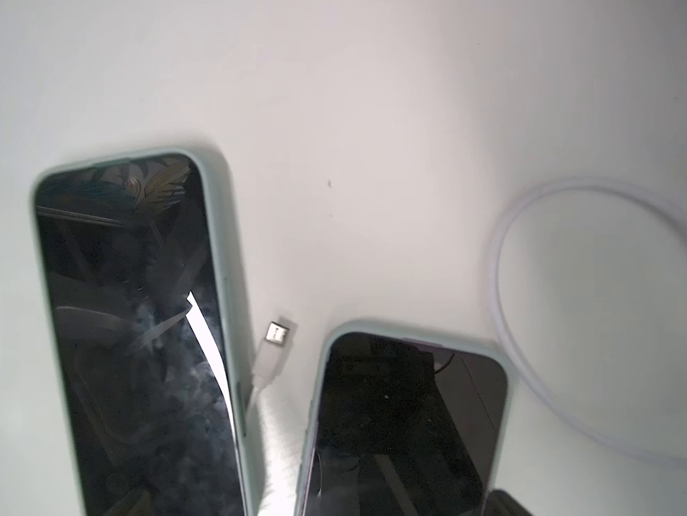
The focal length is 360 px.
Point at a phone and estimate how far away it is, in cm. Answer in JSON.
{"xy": [128, 219], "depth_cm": 13.7}
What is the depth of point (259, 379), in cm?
14.7
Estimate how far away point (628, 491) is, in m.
0.147
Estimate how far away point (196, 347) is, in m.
0.140
